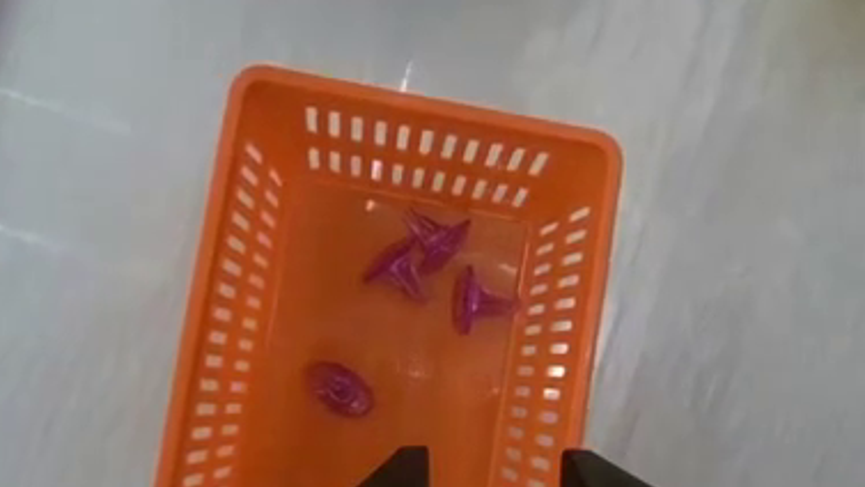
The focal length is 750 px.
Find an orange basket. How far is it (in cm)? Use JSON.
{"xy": [345, 152], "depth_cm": 24.0}
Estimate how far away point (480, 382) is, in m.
0.262
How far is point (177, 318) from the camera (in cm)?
25.9
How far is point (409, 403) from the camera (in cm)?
26.0
